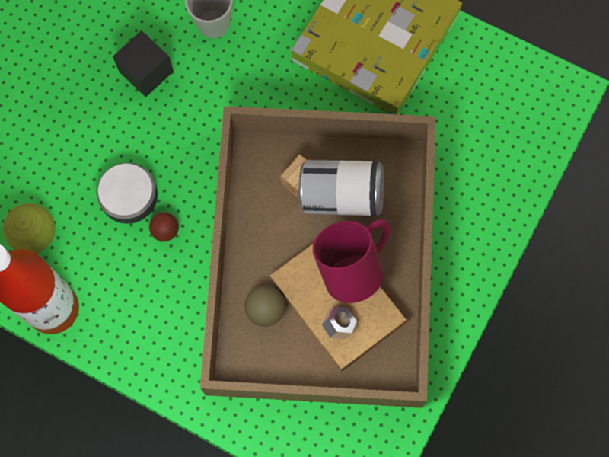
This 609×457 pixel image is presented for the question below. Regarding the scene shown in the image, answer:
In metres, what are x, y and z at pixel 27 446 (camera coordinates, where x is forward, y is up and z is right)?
(2.215, -0.416, -0.528)

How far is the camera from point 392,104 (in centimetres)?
167.7

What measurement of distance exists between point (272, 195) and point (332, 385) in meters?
0.288

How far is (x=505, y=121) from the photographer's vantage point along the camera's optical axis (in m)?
1.708

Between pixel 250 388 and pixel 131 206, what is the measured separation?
31.9 cm

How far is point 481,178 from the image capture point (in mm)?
1685

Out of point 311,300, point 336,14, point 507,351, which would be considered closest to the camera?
point 311,300

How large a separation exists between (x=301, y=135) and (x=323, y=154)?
0.045 meters

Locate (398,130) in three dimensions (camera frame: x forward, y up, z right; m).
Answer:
(1.665, 0.140, 0.135)

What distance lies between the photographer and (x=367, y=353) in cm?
161.7

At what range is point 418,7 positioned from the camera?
171.7 cm

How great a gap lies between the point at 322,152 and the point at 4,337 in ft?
2.958

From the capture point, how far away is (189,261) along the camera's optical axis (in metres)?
1.661

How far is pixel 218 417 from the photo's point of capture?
1600 millimetres

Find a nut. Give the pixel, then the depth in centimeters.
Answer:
(333, 325), 156.2 centimeters

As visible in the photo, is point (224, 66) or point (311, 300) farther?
point (224, 66)

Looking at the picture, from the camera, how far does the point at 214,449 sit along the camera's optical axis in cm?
220.6

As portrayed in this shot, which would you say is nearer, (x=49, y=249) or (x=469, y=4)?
(x=49, y=249)
